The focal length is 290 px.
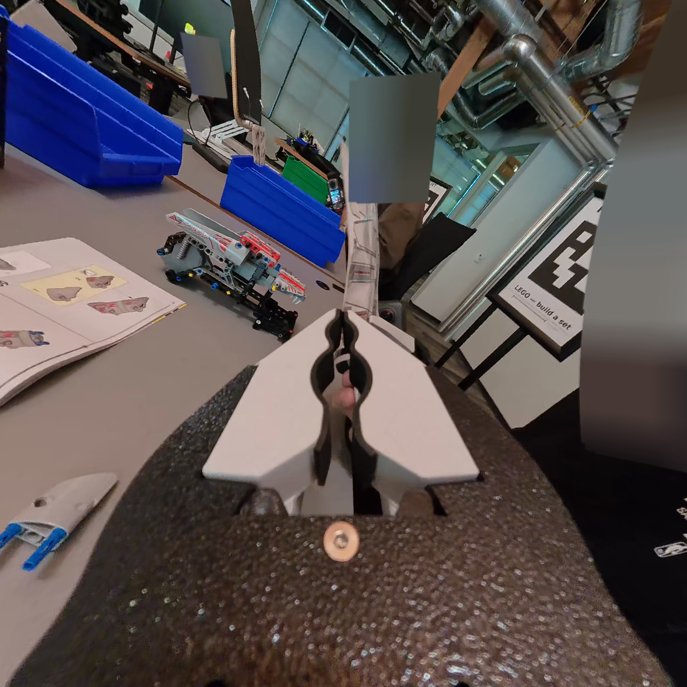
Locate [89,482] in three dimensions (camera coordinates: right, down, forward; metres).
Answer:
(-0.142, 0.078, 0.161)

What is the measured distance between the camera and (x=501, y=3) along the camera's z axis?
251.0 cm

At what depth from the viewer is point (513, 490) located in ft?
0.203

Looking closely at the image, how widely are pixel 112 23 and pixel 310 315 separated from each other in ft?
11.181

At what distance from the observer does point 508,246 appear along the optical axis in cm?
384.0

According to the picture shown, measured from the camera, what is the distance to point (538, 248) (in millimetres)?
683

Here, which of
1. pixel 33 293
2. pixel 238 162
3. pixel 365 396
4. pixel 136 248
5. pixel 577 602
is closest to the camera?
pixel 577 602

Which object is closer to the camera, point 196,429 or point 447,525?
point 447,525

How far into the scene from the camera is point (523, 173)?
11.318 feet

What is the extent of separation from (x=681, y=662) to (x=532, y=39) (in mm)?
3856

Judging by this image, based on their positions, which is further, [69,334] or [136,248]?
[136,248]

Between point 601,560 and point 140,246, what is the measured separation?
1.746 ft

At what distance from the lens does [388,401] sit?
83 millimetres

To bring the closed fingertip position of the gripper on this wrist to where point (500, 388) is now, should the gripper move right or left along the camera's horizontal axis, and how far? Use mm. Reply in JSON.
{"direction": "right", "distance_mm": 1663}

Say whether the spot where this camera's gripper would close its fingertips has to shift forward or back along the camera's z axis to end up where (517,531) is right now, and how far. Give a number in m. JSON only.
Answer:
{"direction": "back", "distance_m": 0.098}

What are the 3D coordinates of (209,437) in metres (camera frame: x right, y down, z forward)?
(-0.034, 0.024, 0.073)

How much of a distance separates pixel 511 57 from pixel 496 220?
1.559 metres

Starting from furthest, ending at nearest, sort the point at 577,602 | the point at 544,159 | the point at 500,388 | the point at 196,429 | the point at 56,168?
the point at 544,159 > the point at 500,388 > the point at 56,168 > the point at 196,429 > the point at 577,602

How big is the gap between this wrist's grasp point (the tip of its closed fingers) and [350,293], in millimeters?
33

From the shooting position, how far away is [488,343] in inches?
136.38

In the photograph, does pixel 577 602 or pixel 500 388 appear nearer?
pixel 577 602

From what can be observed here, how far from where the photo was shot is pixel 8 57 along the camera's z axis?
31.3 cm

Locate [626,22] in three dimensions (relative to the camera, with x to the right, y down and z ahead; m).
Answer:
(1.955, -2.217, 1.992)

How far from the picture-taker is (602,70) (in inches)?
94.82

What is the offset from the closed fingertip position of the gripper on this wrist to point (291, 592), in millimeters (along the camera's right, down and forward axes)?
(-8, 53, -108)

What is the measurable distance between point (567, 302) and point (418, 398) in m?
0.704

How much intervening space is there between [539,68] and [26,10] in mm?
3972
